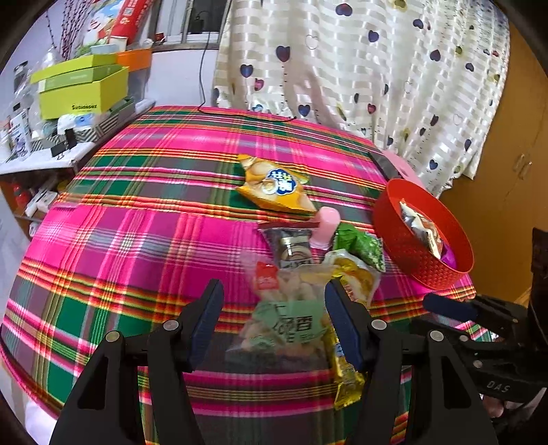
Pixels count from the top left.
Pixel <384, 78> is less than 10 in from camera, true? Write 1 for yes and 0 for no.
0
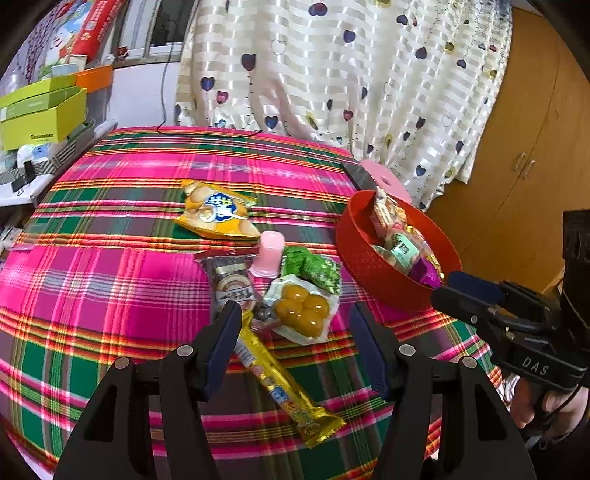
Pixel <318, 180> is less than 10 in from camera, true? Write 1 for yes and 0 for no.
0
